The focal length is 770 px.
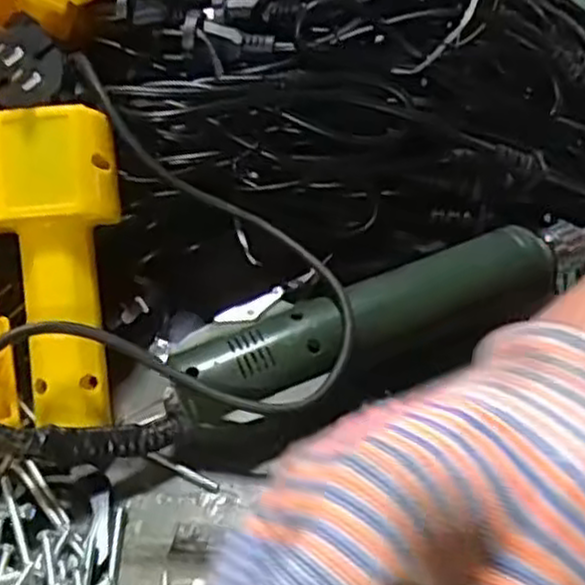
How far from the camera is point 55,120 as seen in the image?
324 mm

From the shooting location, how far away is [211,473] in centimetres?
32.9

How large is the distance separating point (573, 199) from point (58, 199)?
10.43 inches

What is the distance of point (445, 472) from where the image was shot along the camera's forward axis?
0.158 m

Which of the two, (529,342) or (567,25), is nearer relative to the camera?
(529,342)

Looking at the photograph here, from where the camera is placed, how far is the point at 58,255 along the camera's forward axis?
326mm

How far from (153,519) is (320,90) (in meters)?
0.211

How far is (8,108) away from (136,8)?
14.4cm

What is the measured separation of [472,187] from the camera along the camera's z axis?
1.276ft

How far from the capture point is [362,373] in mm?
346

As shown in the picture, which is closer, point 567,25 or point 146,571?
point 146,571

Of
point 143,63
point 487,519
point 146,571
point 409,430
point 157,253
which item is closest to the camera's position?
point 487,519

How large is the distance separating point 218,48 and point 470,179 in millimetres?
144

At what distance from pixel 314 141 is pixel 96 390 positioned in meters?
0.154

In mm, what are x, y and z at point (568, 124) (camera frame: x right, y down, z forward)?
(151, -92, 428)

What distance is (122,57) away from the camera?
17.15 inches

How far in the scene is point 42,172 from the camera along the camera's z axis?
32.3 centimetres

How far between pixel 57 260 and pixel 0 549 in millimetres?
119

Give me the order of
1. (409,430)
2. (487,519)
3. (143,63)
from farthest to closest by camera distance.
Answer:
(143,63), (409,430), (487,519)

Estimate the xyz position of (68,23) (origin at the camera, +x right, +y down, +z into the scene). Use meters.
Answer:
(-0.120, -0.144, 0.409)

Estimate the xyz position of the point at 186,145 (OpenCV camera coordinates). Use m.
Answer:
(-0.050, -0.069, 0.361)

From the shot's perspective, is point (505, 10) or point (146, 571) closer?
point (146, 571)

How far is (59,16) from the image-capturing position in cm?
40.4
